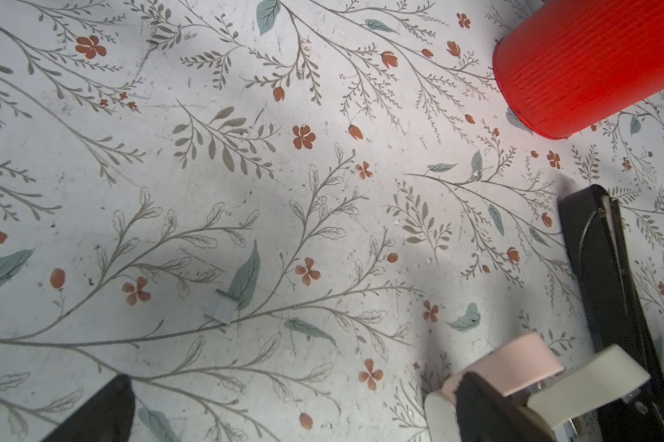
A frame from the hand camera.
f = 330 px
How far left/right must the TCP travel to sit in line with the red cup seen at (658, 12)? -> right: 226 mm
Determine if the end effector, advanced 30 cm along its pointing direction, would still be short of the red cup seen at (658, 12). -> no
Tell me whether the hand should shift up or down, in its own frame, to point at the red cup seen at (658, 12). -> up
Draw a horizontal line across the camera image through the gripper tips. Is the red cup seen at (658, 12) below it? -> no
